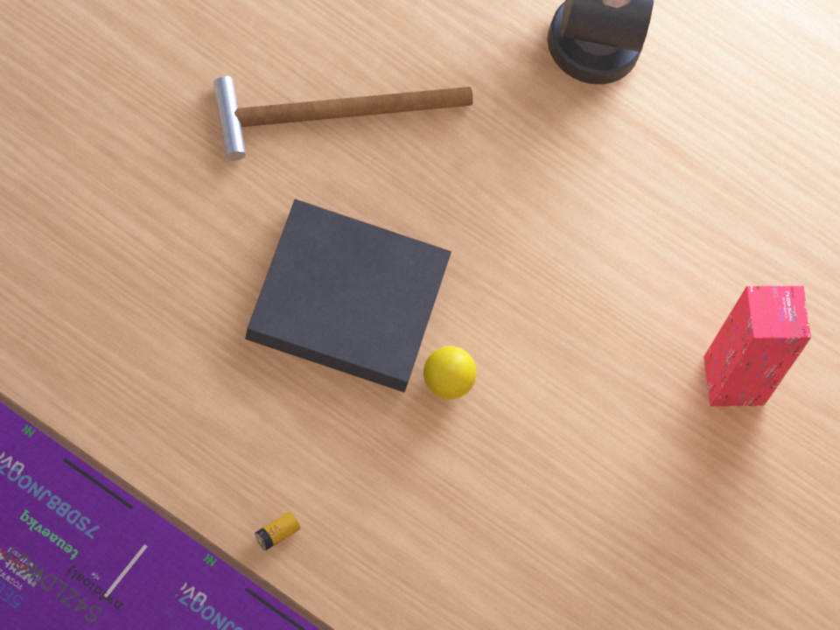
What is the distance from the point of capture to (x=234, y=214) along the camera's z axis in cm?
333.4

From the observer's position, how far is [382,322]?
326.3 cm

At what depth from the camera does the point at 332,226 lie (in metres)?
3.309

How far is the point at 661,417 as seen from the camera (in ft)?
10.831

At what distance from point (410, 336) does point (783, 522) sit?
0.524m

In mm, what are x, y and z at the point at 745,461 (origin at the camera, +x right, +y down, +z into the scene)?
(412, 186, 3293)

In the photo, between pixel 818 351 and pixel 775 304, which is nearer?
pixel 775 304

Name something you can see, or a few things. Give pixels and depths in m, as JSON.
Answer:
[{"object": "box", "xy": [757, 346], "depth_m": 3.143}, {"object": "ball", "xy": [450, 373], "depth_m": 3.215}]

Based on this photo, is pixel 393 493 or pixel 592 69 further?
pixel 592 69

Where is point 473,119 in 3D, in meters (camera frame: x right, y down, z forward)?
(0.071, -0.259, 3.441)

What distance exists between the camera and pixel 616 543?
3.222 m

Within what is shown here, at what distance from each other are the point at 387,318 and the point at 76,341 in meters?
0.388

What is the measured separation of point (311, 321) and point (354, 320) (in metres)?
0.054

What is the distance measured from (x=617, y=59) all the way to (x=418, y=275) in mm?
429

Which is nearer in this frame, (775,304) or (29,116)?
(775,304)

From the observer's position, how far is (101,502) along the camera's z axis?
388.3 cm

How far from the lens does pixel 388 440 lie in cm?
323.6

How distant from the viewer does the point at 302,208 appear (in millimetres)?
3313
